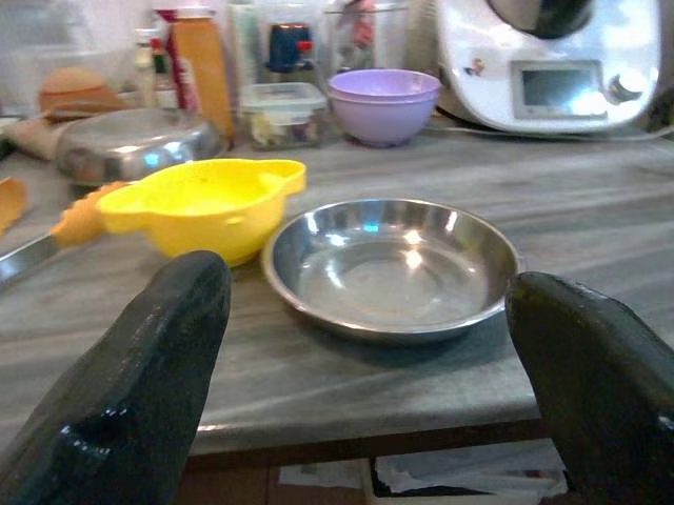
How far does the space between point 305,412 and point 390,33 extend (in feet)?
2.113

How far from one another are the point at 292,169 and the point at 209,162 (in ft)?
0.226

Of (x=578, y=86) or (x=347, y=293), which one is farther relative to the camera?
(x=578, y=86)

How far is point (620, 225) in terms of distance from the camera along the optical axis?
1.192 feet

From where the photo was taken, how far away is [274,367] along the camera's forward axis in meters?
0.229

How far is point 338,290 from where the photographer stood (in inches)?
11.12

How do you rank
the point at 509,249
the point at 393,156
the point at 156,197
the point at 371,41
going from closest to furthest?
the point at 509,249 < the point at 156,197 < the point at 393,156 < the point at 371,41

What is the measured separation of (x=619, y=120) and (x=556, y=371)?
0.593 meters

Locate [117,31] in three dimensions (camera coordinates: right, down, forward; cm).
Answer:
(-35.7, -35.1, 67.5)

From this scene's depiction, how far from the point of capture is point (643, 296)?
0.280 m

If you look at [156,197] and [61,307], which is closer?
[61,307]

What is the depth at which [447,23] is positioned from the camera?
567mm

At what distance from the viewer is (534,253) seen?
0.324 m

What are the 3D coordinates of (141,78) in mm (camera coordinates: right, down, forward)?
(-280, -243, 596)

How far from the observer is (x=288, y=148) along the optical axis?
0.546m

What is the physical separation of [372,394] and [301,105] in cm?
39.7

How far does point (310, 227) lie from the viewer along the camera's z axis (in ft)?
1.014

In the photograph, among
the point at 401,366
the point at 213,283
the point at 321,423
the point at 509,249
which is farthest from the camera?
the point at 509,249

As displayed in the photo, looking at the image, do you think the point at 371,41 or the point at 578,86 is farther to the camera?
the point at 371,41

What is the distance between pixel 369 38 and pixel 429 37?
100 mm

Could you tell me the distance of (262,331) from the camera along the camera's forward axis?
251 millimetres

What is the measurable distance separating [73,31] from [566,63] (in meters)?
0.729

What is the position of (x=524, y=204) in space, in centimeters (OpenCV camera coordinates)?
(17.4, -4.3, 39.9)
